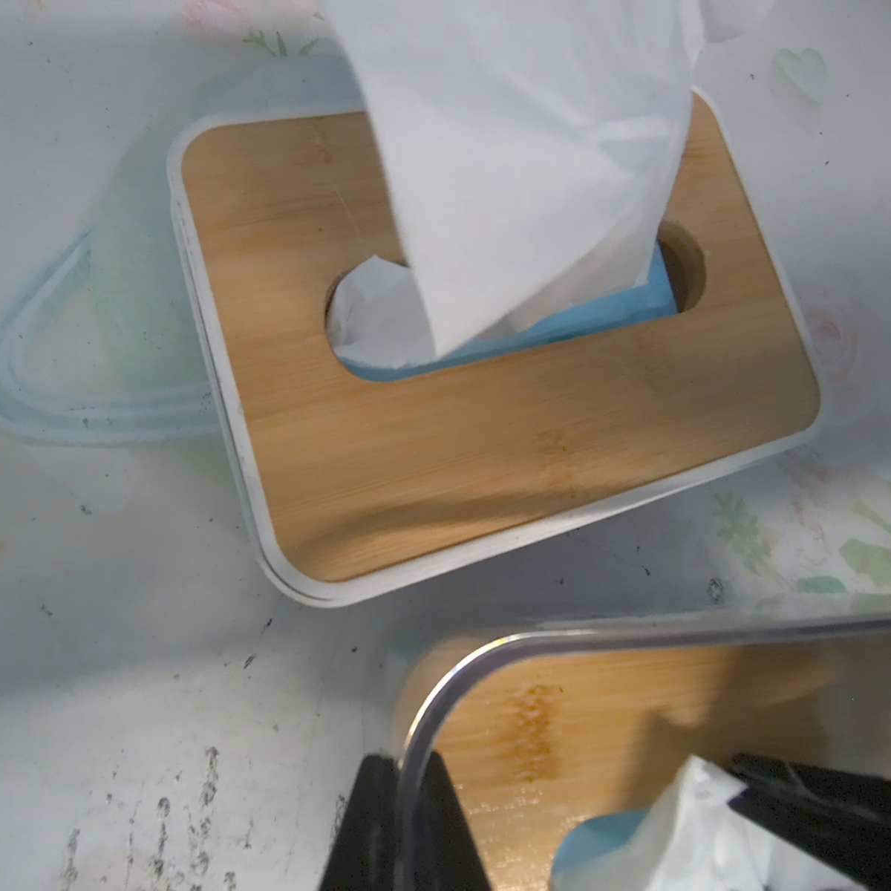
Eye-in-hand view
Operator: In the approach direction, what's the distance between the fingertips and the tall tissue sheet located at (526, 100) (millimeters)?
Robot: 13 mm
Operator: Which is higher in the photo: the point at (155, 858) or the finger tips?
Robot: the finger tips
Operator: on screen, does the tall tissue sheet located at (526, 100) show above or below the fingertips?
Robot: above
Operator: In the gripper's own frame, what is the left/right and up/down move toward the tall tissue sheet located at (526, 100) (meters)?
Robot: right 0.015 m; up 0.099 m
